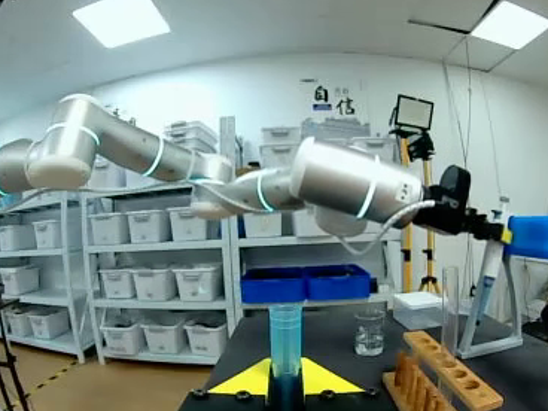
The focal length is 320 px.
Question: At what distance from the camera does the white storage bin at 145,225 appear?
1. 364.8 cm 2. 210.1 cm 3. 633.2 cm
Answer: 2.

